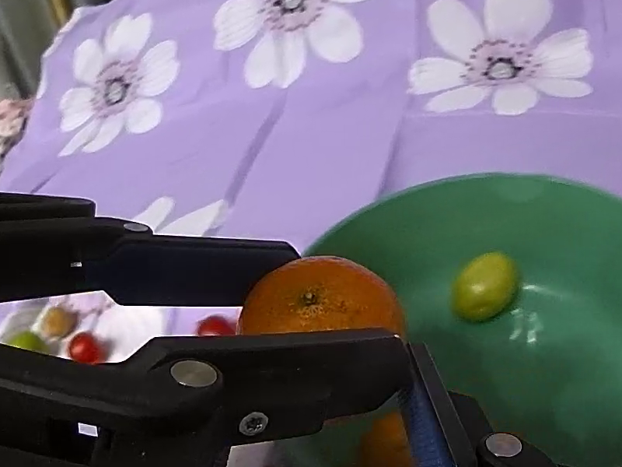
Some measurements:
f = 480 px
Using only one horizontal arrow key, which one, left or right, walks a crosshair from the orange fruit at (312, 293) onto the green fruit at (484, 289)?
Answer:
right
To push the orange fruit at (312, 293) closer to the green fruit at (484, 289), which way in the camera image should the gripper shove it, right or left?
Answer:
right
